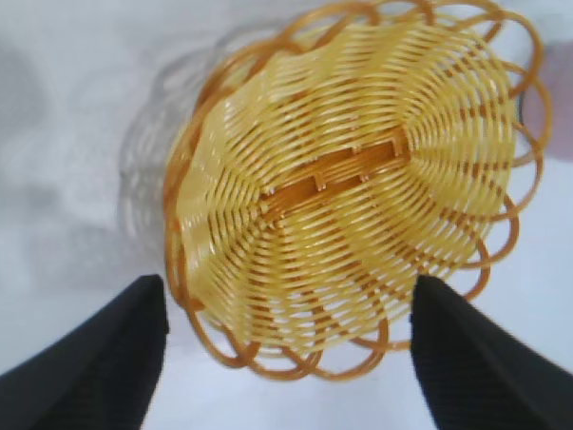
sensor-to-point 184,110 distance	189mm.
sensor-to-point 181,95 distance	188mm.
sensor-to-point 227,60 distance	187mm.
